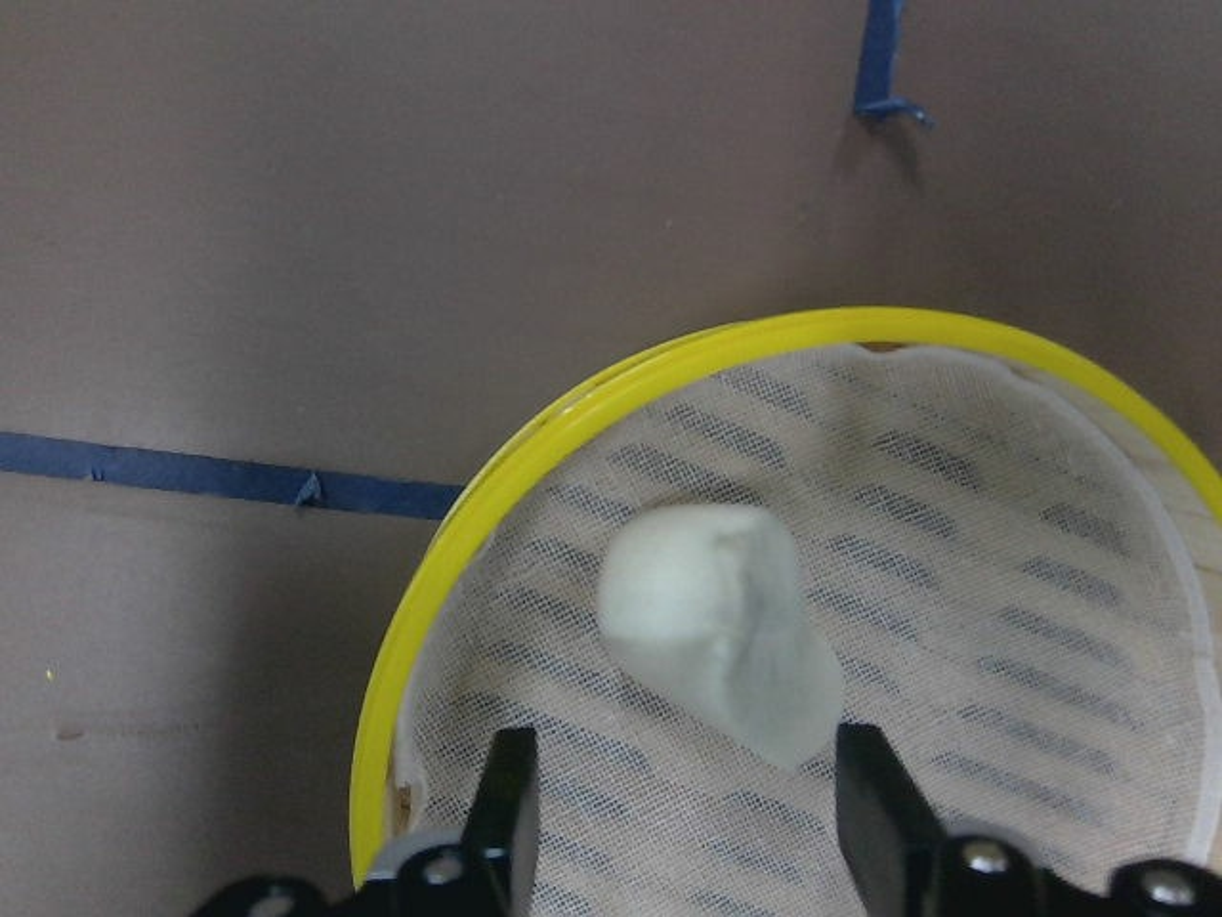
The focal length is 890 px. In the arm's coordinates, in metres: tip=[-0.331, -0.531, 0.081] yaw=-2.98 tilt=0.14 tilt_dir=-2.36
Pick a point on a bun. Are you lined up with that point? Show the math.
Bun: pixel (718, 631)
Where the gripper would land: (641, 688)
Offset right in the image: about 0.018 m
Offset up in the image: about 0.015 m
Image right, in the arm's axes = (cos(yaw), sin(yaw)) = (cos(-2.98), sin(-2.98)) = (-0.987, -0.161)
Image up, in the arm's axes = (-sin(yaw), cos(yaw)) = (0.161, -0.987)
Move = offset right * image right + offset up * image up = 0.018 * (-0.987, -0.161) + 0.015 * (0.161, -0.987) = (-0.015, -0.018) m
New position = tip + move = (-0.331, -0.531) + (-0.015, -0.018) = (-0.346, -0.549) m
Distance to move = sqrt((-0.015)^2 + (-0.018)^2) = 0.023 m
Lined up (within 0.02 m)? 0.023 >= 0.02, so no
